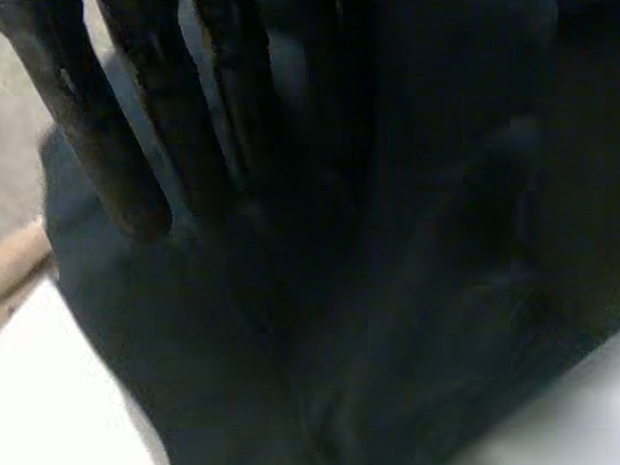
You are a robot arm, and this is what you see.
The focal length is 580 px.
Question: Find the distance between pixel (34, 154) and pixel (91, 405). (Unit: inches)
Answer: 19.4

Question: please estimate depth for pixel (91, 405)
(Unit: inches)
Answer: 9.0

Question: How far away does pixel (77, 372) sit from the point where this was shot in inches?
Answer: 10.1

